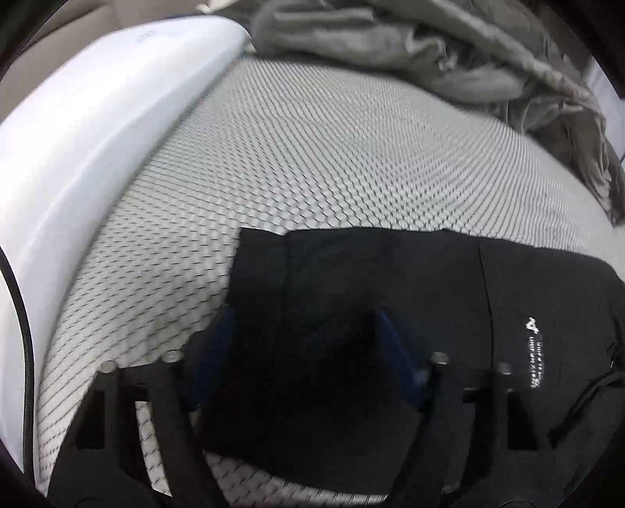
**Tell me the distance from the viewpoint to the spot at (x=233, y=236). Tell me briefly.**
Approximately 18.4 cm.

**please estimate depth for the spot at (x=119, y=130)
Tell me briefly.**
About 17.6 cm from the camera.

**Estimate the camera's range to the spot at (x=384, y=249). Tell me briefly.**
Roughly 17.3 cm from the viewpoint.

